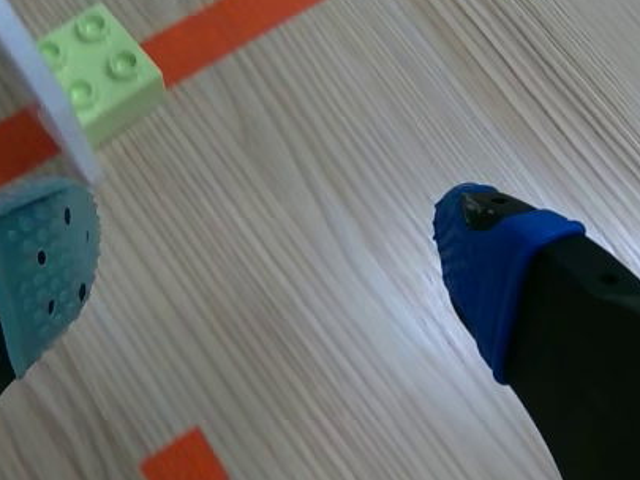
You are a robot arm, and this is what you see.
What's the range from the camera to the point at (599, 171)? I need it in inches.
8.7 inches
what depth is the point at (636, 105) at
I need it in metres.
0.226 metres
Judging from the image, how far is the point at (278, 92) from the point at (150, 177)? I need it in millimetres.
53 millimetres
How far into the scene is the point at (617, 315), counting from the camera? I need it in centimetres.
8.3 centimetres
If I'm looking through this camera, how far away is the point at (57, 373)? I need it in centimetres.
18.9 centimetres
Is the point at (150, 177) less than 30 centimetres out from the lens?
Yes
